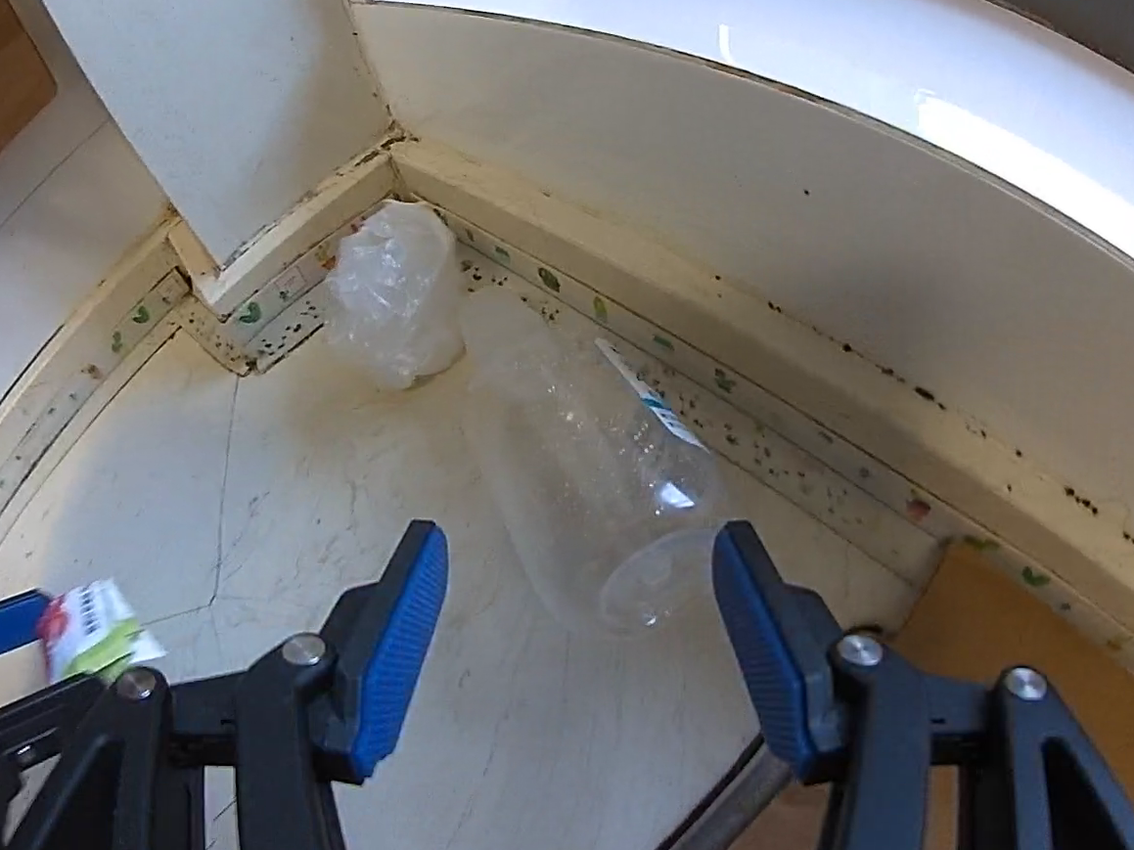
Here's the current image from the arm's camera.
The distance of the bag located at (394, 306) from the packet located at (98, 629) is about 201 millimeters.
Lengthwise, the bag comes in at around 68 millimeters.
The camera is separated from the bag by 184 millimeters.
